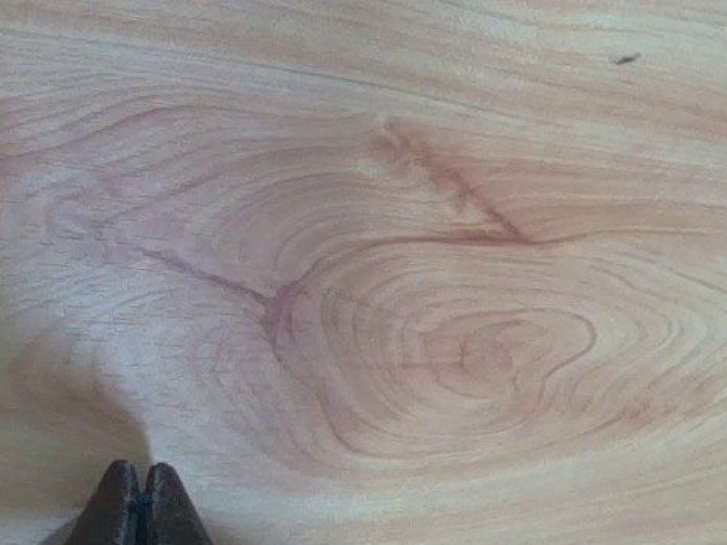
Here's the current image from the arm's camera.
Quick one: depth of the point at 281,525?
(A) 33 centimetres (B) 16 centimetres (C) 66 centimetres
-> B
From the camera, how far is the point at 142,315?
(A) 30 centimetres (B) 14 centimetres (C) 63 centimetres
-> B
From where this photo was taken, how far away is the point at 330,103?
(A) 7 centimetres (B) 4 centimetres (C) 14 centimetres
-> C
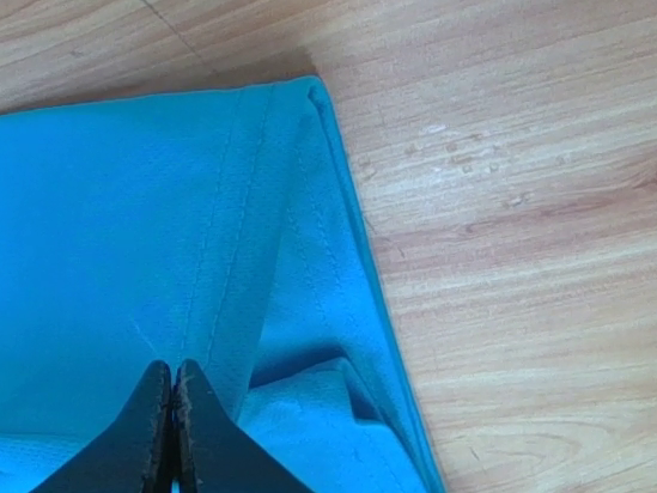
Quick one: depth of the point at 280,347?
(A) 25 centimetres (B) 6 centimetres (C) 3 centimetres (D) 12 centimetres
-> A
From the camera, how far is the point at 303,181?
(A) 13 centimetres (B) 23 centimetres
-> B
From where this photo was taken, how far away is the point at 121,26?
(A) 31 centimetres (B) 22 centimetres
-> B
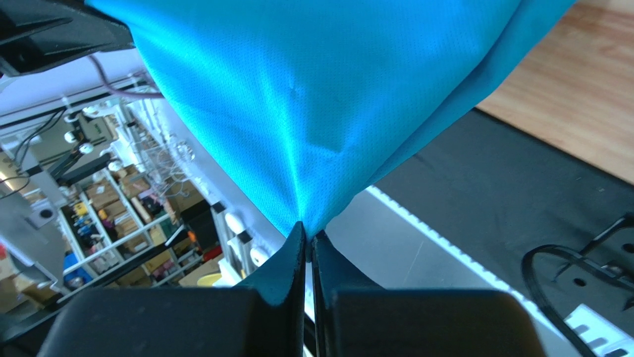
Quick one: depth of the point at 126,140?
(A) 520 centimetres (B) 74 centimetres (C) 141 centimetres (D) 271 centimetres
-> C
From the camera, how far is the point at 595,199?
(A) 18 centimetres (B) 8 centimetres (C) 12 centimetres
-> A
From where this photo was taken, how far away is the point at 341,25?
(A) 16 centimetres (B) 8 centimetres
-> A
